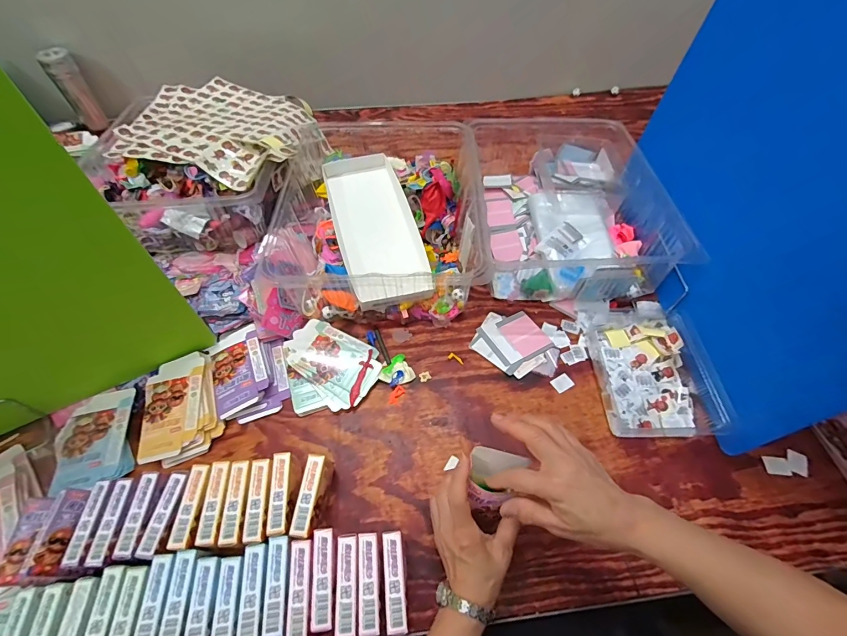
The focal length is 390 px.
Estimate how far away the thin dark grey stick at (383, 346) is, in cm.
66.0
